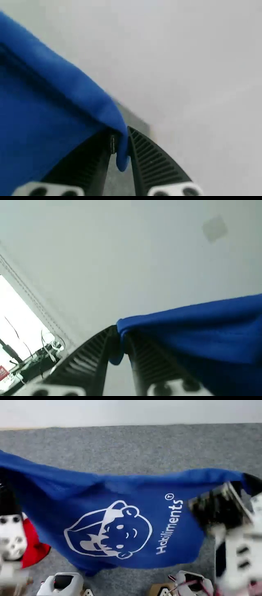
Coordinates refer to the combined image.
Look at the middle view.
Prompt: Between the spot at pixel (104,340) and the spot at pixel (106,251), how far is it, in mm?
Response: 491 millimetres.

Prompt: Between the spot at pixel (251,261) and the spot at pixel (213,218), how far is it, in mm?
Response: 153 millimetres.

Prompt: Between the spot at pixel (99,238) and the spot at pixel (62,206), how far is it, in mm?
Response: 164 millimetres.

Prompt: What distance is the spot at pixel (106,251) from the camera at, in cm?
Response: 57.3 centimetres.

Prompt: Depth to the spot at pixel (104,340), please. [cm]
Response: 11.3 centimetres.

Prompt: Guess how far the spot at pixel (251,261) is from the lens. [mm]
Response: 494 millimetres.

